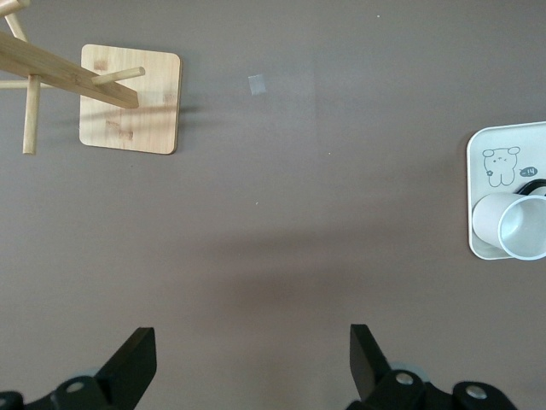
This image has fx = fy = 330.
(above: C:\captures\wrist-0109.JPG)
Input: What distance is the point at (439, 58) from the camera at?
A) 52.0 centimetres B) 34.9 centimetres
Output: A) 52.0 centimetres
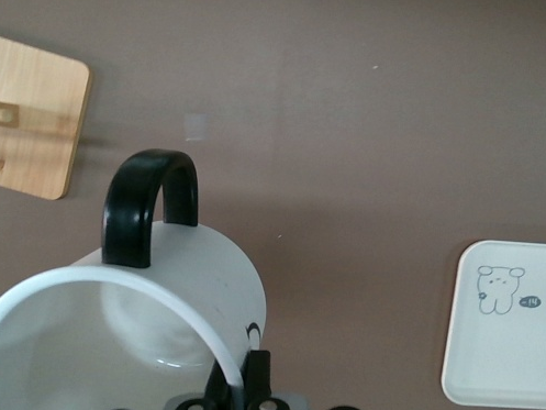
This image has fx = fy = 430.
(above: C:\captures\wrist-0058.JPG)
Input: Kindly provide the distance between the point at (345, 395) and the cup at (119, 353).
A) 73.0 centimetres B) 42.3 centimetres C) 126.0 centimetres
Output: B) 42.3 centimetres
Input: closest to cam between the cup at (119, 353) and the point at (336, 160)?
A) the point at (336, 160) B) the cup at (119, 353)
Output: B) the cup at (119, 353)
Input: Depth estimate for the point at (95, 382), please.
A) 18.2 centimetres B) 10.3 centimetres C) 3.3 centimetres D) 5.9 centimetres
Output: A) 18.2 centimetres
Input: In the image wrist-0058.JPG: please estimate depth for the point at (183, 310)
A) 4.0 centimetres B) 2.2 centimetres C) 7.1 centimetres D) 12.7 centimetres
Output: D) 12.7 centimetres
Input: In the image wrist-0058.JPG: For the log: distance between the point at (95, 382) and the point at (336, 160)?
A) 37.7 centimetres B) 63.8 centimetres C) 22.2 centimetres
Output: A) 37.7 centimetres
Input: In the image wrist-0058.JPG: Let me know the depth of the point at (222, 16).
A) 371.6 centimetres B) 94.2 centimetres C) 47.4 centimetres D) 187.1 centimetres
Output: C) 47.4 centimetres
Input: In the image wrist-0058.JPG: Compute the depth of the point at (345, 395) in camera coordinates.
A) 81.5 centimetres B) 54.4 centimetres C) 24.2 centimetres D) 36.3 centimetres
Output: B) 54.4 centimetres
